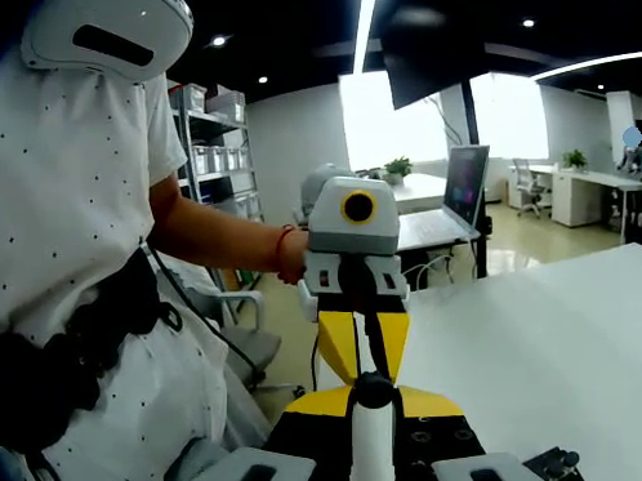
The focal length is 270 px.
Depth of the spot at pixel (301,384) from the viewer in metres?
1.32
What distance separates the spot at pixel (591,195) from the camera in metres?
2.32
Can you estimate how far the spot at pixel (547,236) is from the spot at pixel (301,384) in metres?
3.12
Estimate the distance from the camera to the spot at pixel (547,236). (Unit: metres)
2.43
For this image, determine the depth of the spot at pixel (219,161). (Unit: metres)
2.25
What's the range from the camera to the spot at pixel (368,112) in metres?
3.98
